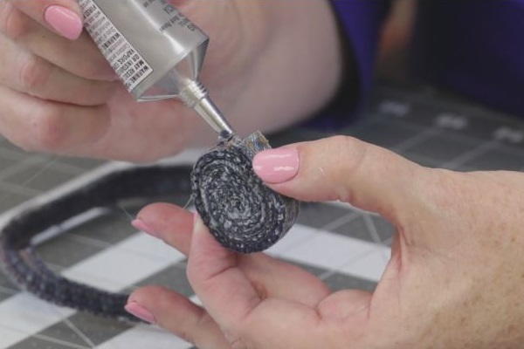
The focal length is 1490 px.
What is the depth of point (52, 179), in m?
0.61
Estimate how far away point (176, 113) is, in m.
0.57
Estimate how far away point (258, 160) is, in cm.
43.6
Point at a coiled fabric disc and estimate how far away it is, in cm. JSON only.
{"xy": [240, 197], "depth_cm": 44.7}
